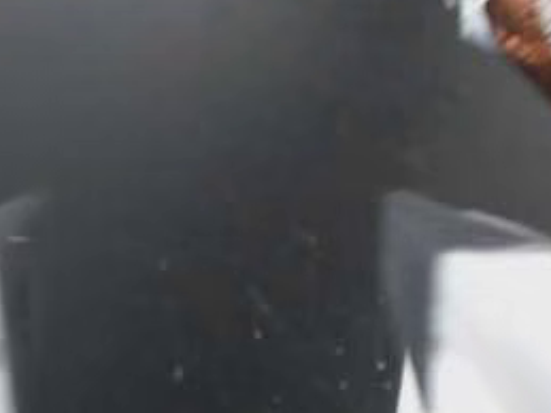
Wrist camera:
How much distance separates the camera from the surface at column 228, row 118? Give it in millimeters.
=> 349 mm, roughly.
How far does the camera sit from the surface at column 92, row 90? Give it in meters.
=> 0.347 m.
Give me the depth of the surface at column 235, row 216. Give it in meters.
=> 0.330 m from the camera.
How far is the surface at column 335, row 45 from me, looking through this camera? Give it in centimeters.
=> The depth is 37.1 cm.
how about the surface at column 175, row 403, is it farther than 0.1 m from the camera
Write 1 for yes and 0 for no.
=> 1
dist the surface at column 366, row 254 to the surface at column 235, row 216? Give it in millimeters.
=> approx 33 mm
